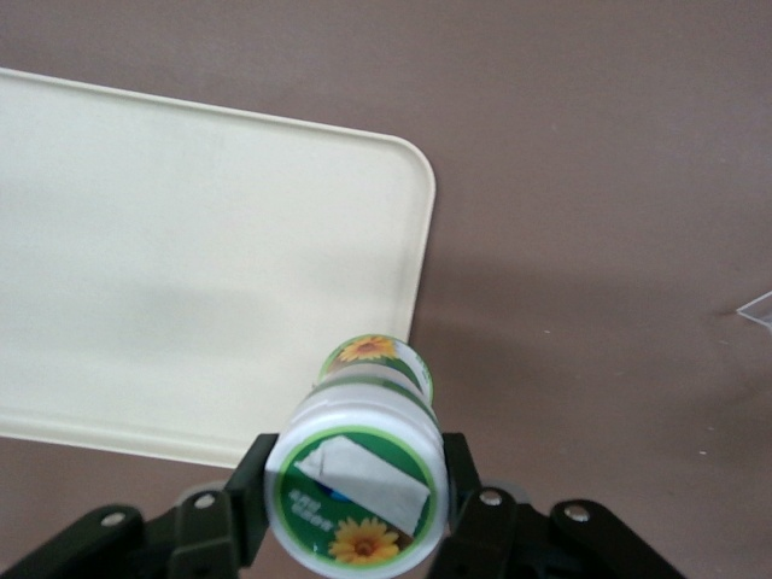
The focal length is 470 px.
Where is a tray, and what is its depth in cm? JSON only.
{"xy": [194, 250], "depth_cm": 33.3}
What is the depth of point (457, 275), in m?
0.34
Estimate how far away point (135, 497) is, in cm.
38.7
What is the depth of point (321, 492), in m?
0.13
